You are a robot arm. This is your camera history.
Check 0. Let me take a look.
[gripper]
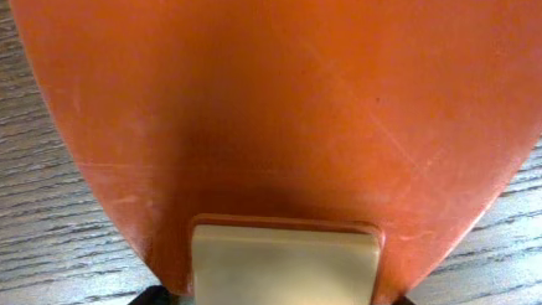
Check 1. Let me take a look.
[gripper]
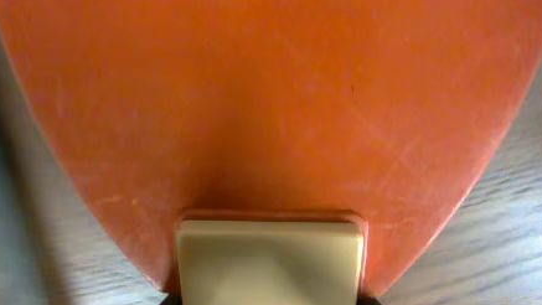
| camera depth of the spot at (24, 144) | 13.1 cm |
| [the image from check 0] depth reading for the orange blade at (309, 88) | 6.7 cm |
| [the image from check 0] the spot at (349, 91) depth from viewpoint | 6.7 cm |
